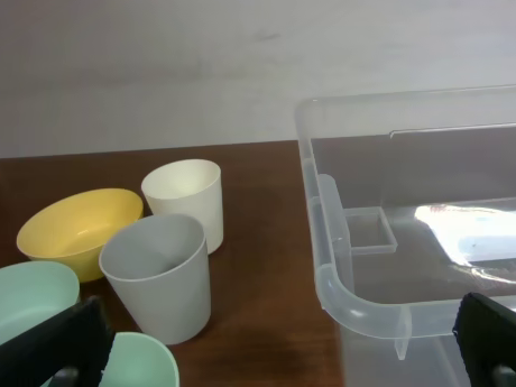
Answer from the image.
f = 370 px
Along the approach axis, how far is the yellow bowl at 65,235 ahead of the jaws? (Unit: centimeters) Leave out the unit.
26.4
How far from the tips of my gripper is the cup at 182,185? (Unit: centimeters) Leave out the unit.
30.4
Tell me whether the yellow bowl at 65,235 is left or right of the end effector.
left
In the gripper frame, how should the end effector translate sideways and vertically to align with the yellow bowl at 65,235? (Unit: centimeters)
left by 24.6 / down by 15.2
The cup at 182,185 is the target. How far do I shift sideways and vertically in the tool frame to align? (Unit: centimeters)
left by 10.9 / down by 9.4
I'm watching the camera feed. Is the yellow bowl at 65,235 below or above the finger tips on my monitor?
above
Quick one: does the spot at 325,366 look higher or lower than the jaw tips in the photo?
lower
